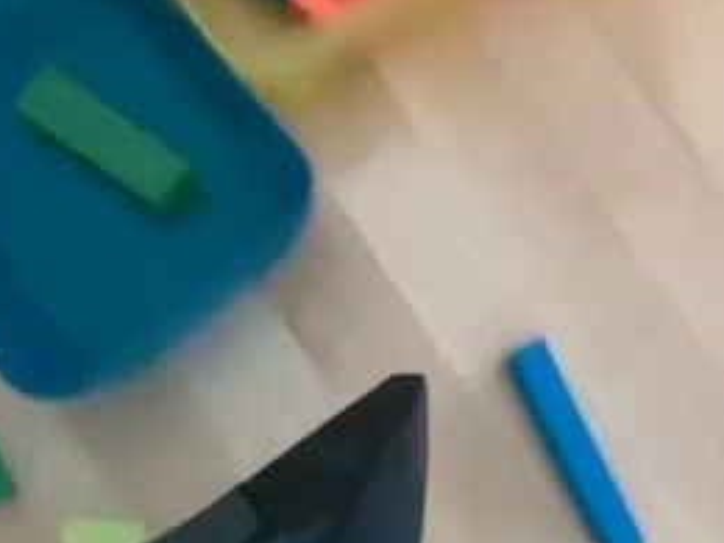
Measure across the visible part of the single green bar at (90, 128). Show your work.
Physical span ≈ 8.0 cm
Edges: (26, 83), (185, 196)
Apparent span = √((185 − 26)² + (196 − 83)²) = 195 px
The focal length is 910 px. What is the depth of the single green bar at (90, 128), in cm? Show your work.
Depth = focal length × physical span ÷ apparent span = 910 × 8.0 ÷ 195 = 37.3 cm
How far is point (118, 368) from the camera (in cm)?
31.8
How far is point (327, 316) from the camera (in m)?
0.381
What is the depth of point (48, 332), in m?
0.363
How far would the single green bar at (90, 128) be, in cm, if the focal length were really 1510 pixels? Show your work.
Depth = focal length × physical span ÷ apparent span = 1510 × 8.0 ÷ 195 = 61.9 cm
